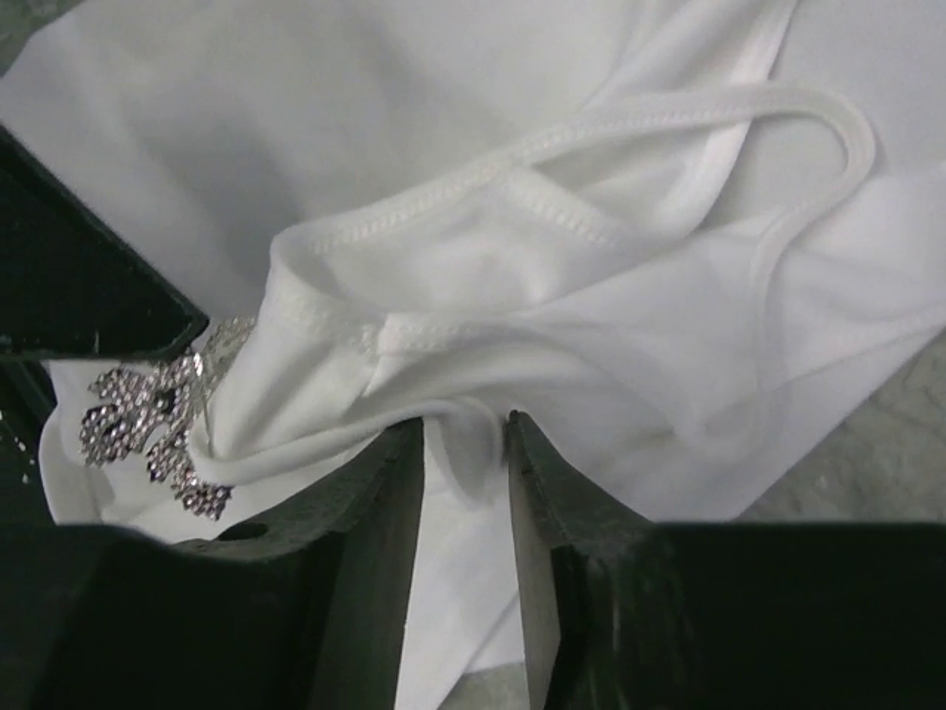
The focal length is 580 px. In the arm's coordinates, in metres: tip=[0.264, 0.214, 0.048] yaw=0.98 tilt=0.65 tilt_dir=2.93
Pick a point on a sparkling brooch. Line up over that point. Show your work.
Sparkling brooch: at (166, 398)
Going straight down, the gripper lands at: (463, 424)
Gap right in the image ≈ -0.048 m
Gap up in the image ≈ 0.018 m
Image right, in the arm's axes = (cos(yaw), sin(yaw)) = (cos(0.98), sin(0.98)) = (0.557, 0.830)
Image up, in the arm's axes = (-sin(yaw), cos(yaw)) = (-0.830, 0.557)
Move = gap right * image right + gap up * image up = -0.048 * (0.557, 0.830) + 0.018 * (-0.830, 0.557) = (-0.042, -0.030) m
Goal = tip + move = (0.264, 0.214) + (-0.042, -0.030) = (0.222, 0.184) m
Length of the move = sqrt((-0.042)^2 + (-0.030)^2) = 0.052 m
Lined up already (within 0.02 m)? 0.052 >= 0.02, so no
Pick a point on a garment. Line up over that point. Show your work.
Garment: at (580, 295)
Going straight down, the gripper lands at: (463, 424)
Gap right in the image ≈ 0.026 m
Gap up in the image ≈ 0.032 m
Image right, in the arm's axes = (cos(yaw), sin(yaw)) = (cos(0.98), sin(0.98)) = (0.557, 0.830)
Image up, in the arm's axes = (-sin(yaw), cos(yaw)) = (-0.830, 0.557)
Move = gap right * image right + gap up * image up = 0.026 * (0.557, 0.830) + 0.032 * (-0.830, 0.557) = (-0.012, 0.039) m
Goal = tip + move = (0.264, 0.214) + (-0.012, 0.039) = (0.252, 0.253) m
Length of the move = sqrt((-0.012)^2 + 0.039^2) = 0.041 m
Lined up already (within 0.02 m)? 0.041 >= 0.02, so no
